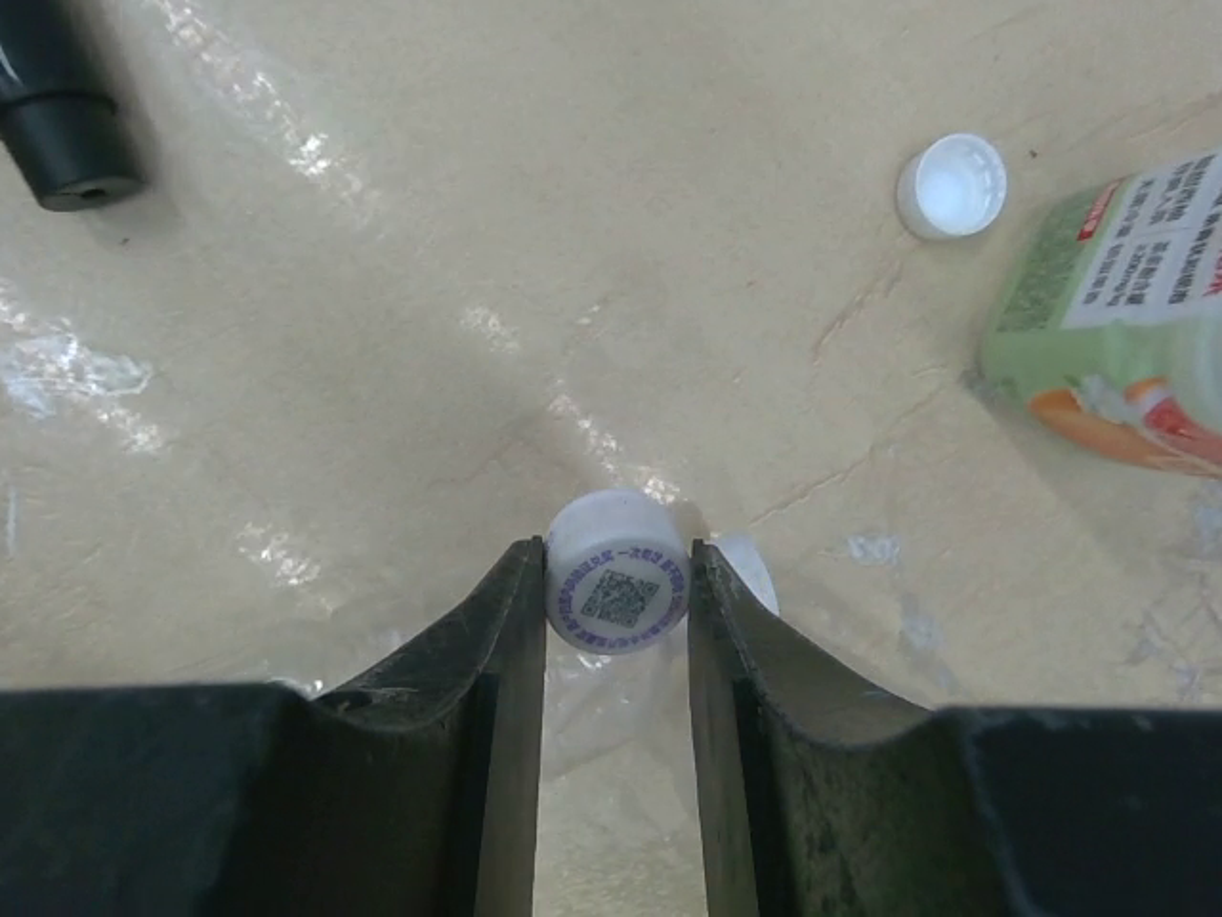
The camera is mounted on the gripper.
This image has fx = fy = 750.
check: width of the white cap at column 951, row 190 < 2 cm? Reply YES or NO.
NO.
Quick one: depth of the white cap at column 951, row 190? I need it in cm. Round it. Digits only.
23
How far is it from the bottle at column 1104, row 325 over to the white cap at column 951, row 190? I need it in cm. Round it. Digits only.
7
